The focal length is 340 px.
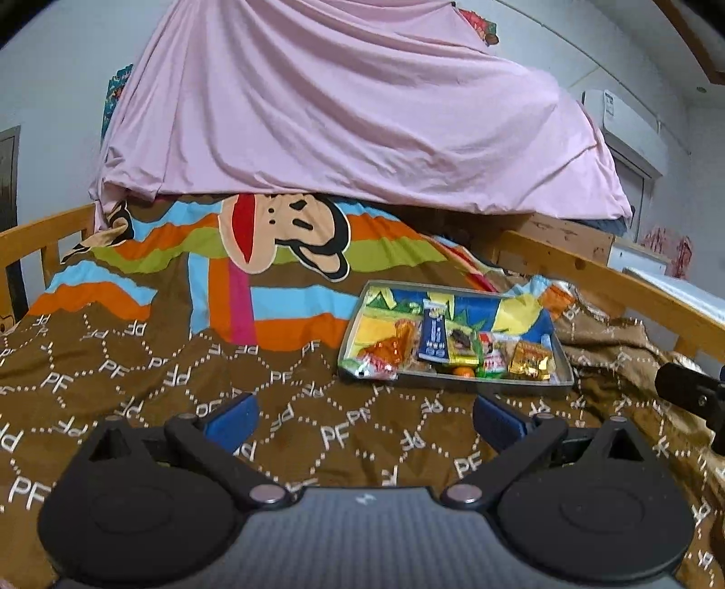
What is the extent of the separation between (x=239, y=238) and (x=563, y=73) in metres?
1.667

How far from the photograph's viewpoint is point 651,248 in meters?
1.620

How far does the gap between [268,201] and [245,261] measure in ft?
0.670

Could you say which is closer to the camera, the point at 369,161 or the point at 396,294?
the point at 396,294

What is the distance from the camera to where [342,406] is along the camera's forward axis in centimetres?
40.2

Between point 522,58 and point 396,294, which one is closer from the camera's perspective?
point 396,294

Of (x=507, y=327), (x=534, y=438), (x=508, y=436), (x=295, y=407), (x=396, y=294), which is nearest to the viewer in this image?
(x=534, y=438)

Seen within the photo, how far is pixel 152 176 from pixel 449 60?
2.769 feet

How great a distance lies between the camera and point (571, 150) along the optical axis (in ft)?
2.464

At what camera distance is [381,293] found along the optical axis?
26.30 inches

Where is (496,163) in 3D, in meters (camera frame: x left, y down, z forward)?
(-0.341, -0.397, 0.773)

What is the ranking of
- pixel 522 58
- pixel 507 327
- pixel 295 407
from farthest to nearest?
pixel 522 58 > pixel 507 327 > pixel 295 407

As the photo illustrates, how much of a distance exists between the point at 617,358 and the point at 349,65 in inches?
35.91

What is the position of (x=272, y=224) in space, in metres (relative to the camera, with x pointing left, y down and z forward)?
(0.203, -0.195, 0.686)

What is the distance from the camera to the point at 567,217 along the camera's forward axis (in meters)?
0.785

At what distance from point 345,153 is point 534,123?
531mm

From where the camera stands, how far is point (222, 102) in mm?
733

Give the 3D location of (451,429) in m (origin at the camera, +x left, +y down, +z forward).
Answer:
(-0.100, 0.135, 0.373)

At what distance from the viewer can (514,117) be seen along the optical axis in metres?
0.725

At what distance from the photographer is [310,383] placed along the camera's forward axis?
1.387ft

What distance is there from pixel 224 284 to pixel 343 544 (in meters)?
0.572

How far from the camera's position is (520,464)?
0.222 feet

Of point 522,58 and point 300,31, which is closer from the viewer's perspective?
point 300,31
